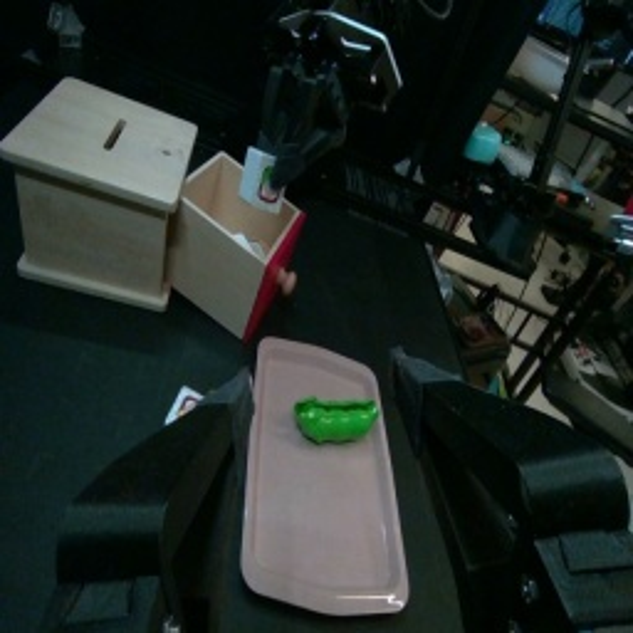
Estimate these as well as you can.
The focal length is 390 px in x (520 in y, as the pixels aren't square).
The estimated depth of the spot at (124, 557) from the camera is 5.6 cm.
